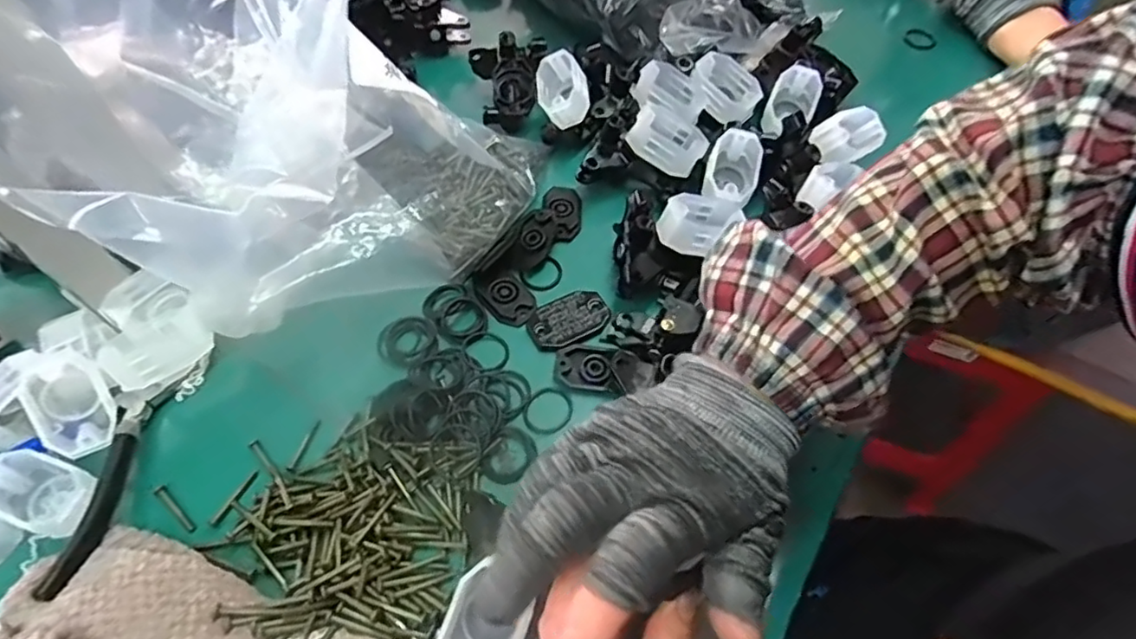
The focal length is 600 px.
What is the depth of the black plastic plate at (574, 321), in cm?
40.2
